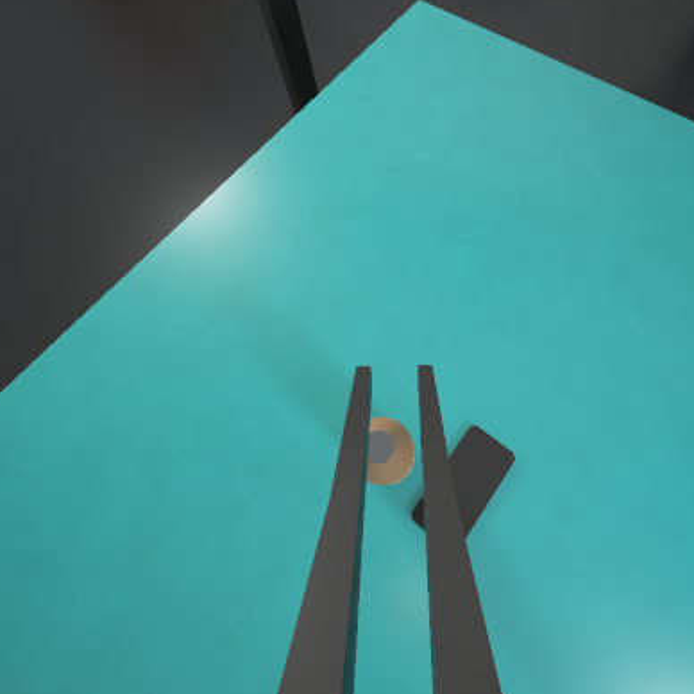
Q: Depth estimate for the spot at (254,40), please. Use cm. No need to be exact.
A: The depth of the spot at (254,40) is 191 centimeters.
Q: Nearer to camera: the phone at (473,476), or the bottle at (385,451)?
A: Of the phone at (473,476) and the bottle at (385,451), the shallower in depth is the bottle.
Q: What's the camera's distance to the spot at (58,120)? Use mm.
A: From the lens, the spot at (58,120) is about 1907 millimeters away.
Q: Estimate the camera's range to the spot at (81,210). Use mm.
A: In this image, the depth of the spot at (81,210) is roughly 1749 millimeters.
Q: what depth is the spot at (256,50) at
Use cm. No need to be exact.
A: The spot at (256,50) appears at a camera distance of 189 centimeters.
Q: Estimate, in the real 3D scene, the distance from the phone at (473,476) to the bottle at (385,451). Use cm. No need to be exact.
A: In the real scene, the phone at (473,476) and the bottle at (385,451) are separated by 21 centimeters, point to point.
